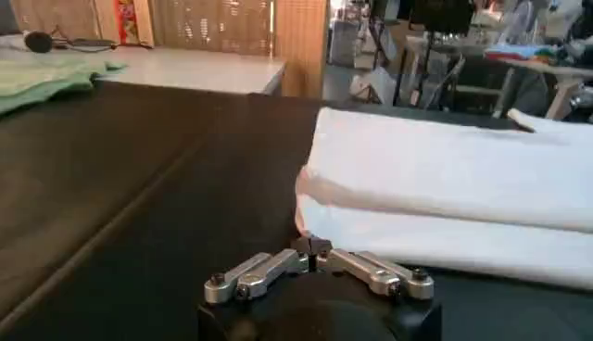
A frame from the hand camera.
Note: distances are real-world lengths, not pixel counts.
From the spot at <71, 178> to the spot at <570, 316> it is 41.2 cm.
Checking the spot at <182, 177> against the spot at <415, 67>, the farther from the camera turns out to be the spot at <415, 67>.
Seen from the camera, the spot at <21, 44> lies further off than the spot at <143, 126> by about 45.3 cm.
The spot at <383, 82> is at a depth of 345.4 cm.
The range offset of the spot at <71, 178> beyond the spot at <570, 316> is 11.5 cm.
The segment joining the spot at <143, 126> and the spot at <21, 44> has a length of 79.4 cm.
